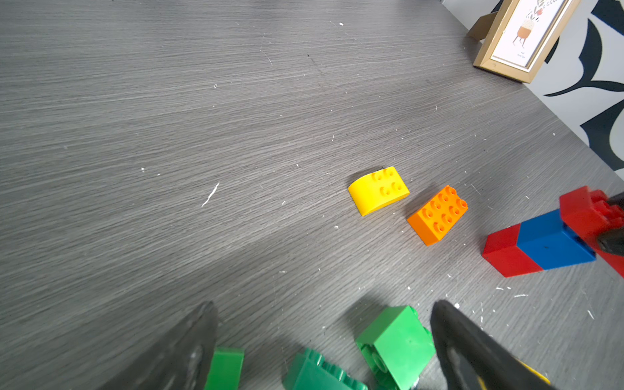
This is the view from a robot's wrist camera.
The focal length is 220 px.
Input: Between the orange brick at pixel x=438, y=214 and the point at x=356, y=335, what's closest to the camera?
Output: I'd say the point at x=356, y=335.
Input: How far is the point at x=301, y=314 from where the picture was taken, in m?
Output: About 0.172 m.
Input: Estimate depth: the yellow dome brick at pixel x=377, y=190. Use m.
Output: I'd say 0.217 m.
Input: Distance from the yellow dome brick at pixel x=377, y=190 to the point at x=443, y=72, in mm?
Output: Somewhere around 344 mm.
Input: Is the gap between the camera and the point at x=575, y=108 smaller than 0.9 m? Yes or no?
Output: Yes
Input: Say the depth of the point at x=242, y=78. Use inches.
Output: Estimated at 10.4 in.
